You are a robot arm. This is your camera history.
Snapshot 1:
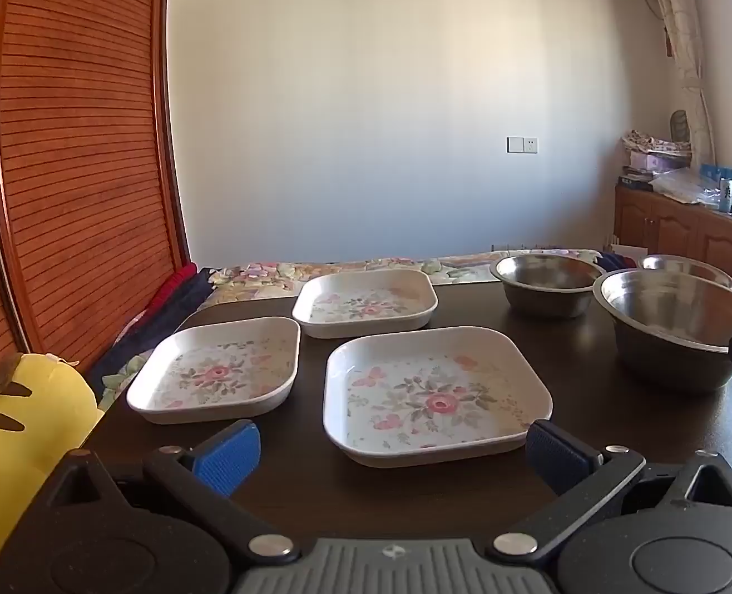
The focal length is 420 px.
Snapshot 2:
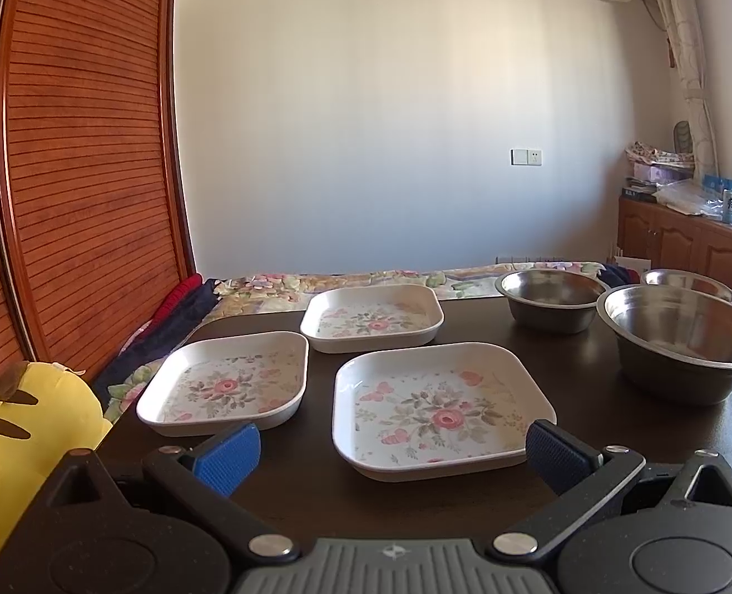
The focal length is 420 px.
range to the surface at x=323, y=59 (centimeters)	193.7
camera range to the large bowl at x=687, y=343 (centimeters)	31.9
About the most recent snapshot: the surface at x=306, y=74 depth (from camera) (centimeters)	196.7
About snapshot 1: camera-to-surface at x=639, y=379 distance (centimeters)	28.1
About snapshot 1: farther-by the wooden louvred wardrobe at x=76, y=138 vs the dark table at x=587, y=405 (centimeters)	49.7
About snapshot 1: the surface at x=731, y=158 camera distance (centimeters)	134.9
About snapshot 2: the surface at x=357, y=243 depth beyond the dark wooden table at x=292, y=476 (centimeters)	198.7
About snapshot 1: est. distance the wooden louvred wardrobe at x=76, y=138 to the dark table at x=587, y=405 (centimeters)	109.7
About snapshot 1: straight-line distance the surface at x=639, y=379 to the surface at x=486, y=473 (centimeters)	16.7
